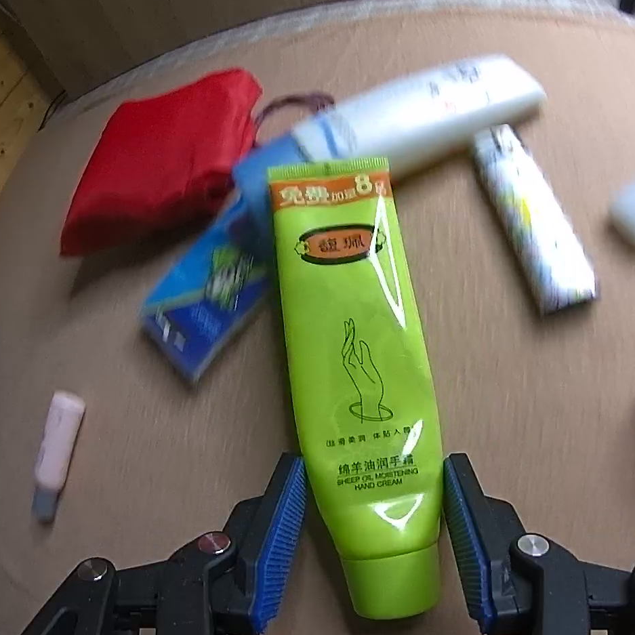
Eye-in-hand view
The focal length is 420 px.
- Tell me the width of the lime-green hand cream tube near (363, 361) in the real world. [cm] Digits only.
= 4.2
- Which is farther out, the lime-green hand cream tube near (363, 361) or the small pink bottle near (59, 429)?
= small pink bottle
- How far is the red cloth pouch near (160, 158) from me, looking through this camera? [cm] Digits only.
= 17.7
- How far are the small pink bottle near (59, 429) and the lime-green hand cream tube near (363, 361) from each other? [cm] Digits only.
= 17.5
